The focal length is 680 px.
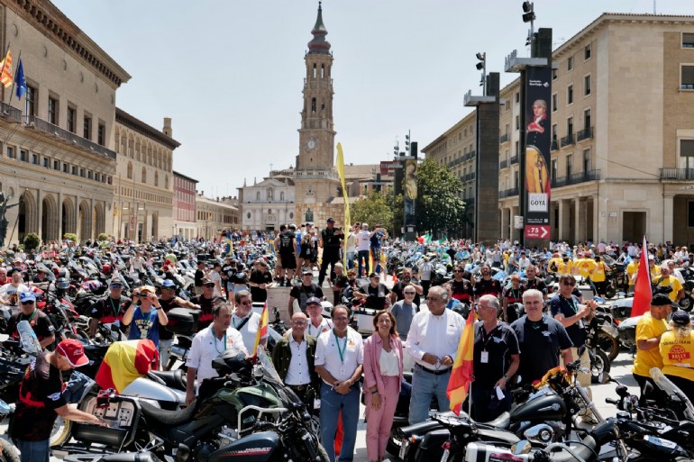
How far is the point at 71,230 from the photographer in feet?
172

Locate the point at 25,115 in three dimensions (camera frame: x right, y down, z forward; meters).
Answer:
(-20.39, -7.32, 43.00)

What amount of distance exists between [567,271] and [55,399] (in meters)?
16.9

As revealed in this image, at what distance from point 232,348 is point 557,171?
5060 centimetres

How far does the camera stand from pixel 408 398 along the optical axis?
7488 millimetres

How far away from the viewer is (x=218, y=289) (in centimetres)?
1413

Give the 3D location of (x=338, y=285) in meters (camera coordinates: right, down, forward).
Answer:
(-0.17, 1.09, 13.49)

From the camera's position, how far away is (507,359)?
6852 millimetres

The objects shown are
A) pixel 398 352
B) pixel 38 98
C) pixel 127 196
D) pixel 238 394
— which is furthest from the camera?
pixel 127 196

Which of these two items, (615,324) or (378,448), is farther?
(615,324)

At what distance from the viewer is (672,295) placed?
13.8 m

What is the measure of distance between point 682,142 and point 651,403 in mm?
44171

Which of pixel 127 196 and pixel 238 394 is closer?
pixel 238 394

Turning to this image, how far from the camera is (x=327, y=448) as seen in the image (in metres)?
6.55

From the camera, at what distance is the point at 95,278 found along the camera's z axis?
17.1m

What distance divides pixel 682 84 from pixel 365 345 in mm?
45694

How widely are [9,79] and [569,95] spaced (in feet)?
124

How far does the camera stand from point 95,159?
5756 centimetres

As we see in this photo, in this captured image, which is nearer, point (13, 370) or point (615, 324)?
point (13, 370)

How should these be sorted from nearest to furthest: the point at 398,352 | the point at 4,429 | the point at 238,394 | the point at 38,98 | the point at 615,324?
the point at 238,394, the point at 398,352, the point at 4,429, the point at 615,324, the point at 38,98

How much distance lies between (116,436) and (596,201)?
44.9 metres

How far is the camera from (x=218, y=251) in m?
30.3

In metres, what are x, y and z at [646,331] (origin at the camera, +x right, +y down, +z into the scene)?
(3.07, 1.03, 6.95)
